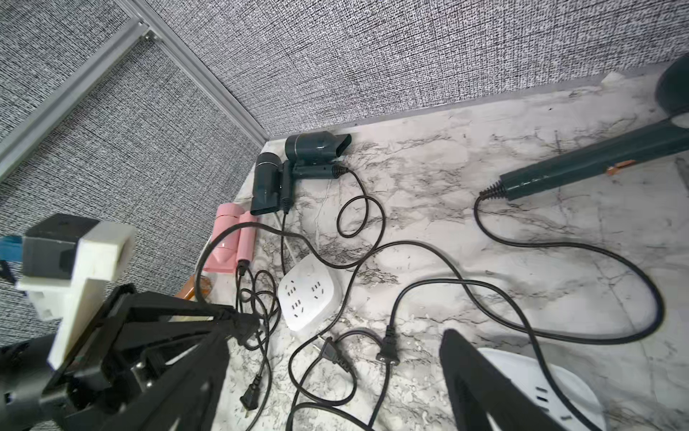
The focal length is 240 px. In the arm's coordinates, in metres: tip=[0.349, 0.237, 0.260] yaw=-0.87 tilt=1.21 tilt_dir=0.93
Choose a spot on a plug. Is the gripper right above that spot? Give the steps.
Plug: at (388, 356)
Going straight down, the gripper lands at: (453, 394)
Gap right in the image ≈ -0.061 m
Gap up in the image ≈ 0.035 m
Image right, in the arm's axes = (cos(yaw), sin(yaw)) = (cos(-0.87), sin(-0.87)) = (0.645, -0.764)
Image up, in the arm's axes = (-sin(yaw), cos(yaw)) = (0.764, 0.645)
Move = gap right · image right + gap up · image up = -0.061 · (0.645, -0.764) + 0.035 · (0.764, 0.645) = (-0.013, 0.069) m
Goal = tip + move = (0.349, 0.237) + (-0.013, 0.069) = (0.336, 0.306) m
Distance to move = √((-0.013)² + 0.069²) = 0.070 m
Lined up (within 0.02 m)? 0.070 ≥ 0.02, so no
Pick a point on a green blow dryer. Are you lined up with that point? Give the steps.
Green blow dryer: at (611, 150)
Going straight down, the gripper lands at: (453, 394)
Gap right in the image ≈ 0.226 m
Gap up in the image ≈ 0.194 m
Image right, in the arm's axes = (cos(yaw), sin(yaw)) = (cos(-0.87), sin(-0.87)) = (0.645, -0.764)
Image up, in the arm's axes = (-sin(yaw), cos(yaw)) = (0.764, 0.645)
Move = gap right · image right + gap up · image up = 0.226 · (0.645, -0.764) + 0.194 · (0.764, 0.645) = (0.294, -0.048) m
Goal = tip + move = (0.349, 0.237) + (0.294, -0.048) = (0.643, 0.189) m
Distance to move = √(0.294² + (-0.048)²) = 0.298 m
Lined up (within 0.02 m)? 0.298 ≥ 0.02, so no
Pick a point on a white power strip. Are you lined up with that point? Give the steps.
White power strip: at (309, 291)
Going straight down, the gripper lands at: (453, 394)
Gap right in the image ≈ -0.178 m
Gap up in the image ≈ 0.130 m
Image right, in the arm's axes = (cos(yaw), sin(yaw)) = (cos(-0.87), sin(-0.87)) = (0.645, -0.764)
Image up, in the arm's axes = (-sin(yaw), cos(yaw)) = (0.764, 0.645)
Move = gap right · image right + gap up · image up = -0.178 · (0.645, -0.764) + 0.130 · (0.764, 0.645) = (-0.015, 0.220) m
Goal = tip + move = (0.349, 0.237) + (-0.015, 0.220) = (0.334, 0.457) m
Distance to move = √((-0.015)² + 0.220²) = 0.221 m
Lined up (within 0.02 m)? 0.221 ≥ 0.02, so no
